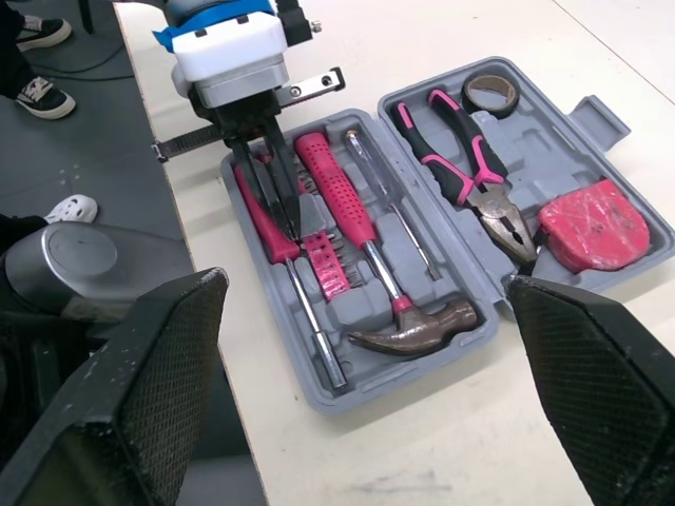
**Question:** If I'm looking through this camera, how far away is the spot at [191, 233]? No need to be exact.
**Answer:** The camera's distance to the spot at [191, 233] comes out to 30 cm.

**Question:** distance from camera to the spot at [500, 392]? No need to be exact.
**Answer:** The spot at [500, 392] has a depth from the camera of 23 cm.

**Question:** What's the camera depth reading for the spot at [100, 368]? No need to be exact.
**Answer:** The estimated depth of the spot at [100, 368] from the camera is 6 cm.

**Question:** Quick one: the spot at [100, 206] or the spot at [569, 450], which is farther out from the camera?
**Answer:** Comparing the spot at [100, 206] and the spot at [569, 450], the more distant object is the spot at [100, 206].

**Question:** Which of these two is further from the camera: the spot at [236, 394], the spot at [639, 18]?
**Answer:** Looking at the spot at [236, 394] and the spot at [639, 18], the one further back is the spot at [639, 18].

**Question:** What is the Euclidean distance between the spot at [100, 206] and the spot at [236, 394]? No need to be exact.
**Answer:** The segment joining the spot at [100, 206] and the spot at [236, 394] has a length of 101 cm.

